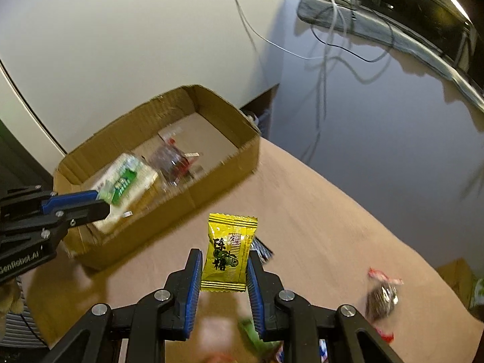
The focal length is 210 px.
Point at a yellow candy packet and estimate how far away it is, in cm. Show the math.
Pixel: (228, 251)
Edge pixels: (207, 251), (247, 255)
Size in pixels = sqrt((247 - 207)**2 + (255 - 251)**2) = 40 px
Physical size ~ 2.3 cm
Distance from the camera = focal length * physical size / size in pixels = 210 * 2.3 / 40 = 12.1 cm
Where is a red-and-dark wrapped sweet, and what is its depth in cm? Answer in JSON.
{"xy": [383, 295], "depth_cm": 15.6}
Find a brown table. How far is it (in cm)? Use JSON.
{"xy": [337, 227], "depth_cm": 22.1}
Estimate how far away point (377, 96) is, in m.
0.37
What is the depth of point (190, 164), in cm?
24.9
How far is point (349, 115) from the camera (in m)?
0.48
